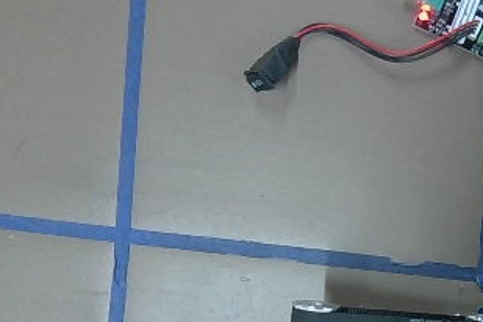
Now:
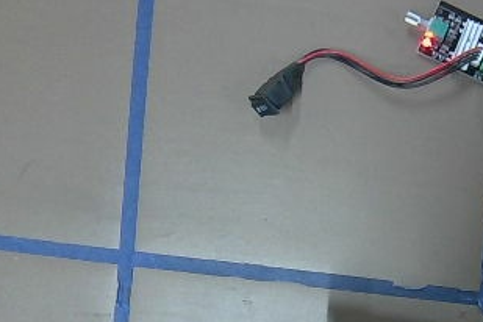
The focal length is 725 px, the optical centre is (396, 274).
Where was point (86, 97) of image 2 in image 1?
[81, 73]
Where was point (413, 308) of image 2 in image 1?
[411, 285]
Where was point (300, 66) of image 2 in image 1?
[296, 40]
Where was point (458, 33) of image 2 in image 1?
[455, 6]
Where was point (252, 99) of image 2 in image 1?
[247, 74]
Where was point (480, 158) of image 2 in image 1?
[478, 133]
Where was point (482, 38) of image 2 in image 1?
[479, 11]
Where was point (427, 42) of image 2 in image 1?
[424, 16]
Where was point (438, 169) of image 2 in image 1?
[435, 145]
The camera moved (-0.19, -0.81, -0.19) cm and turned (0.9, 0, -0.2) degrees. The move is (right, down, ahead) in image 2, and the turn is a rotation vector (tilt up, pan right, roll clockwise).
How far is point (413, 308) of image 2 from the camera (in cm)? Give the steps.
In image 1: (411, 285)
Lens distortion: small
Without the rotation = (411, 285) rotated by (-0.9, 0, 0.2) degrees = (411, 296)
Disparity in y = 296 - 308 = -12 px
Pixels from centre = 296 - 274 = 22 px
Depth = (focal length × move down - pixels from centre × move ahead) / disparity = (725 × (-0.81) - 22 × (-0.19)) / (-12) = (-587.25 - (-4.18)) / (-12) = -583.07 / (-12) = 48.6 cm
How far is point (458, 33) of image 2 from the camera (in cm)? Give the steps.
In image 1: (455, 6)
Lens distortion: small
Without the rotation = (455, 6) rotated by (-0.9, 0, 0.2) degrees = (456, 19)
Disparity in y = 19 - 33 = -14 px
Pixels from centre = 19 - 274 = -255 px
Depth = (focal length × move down - pixels from centre × move ahead) / disparity = (725 × (-0.81) - (-255) × (-0.19)) / (-14) = (-587.25 - 48.45) / (-14) = -635.7 / (-14) = 45.4 cm
